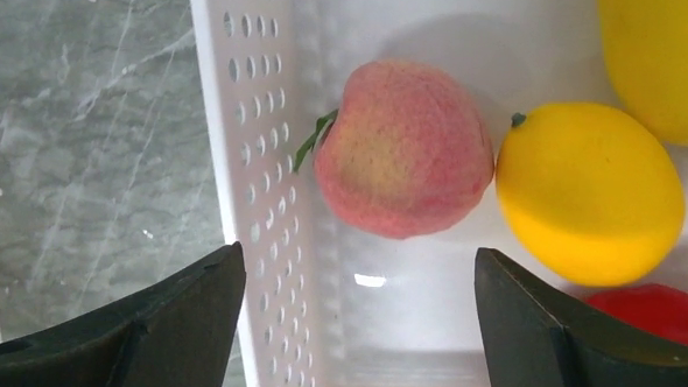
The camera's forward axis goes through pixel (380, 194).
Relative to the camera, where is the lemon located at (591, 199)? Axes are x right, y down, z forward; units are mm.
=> [80, 2, 190]
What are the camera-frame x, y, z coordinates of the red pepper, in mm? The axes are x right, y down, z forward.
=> [121, 50, 219]
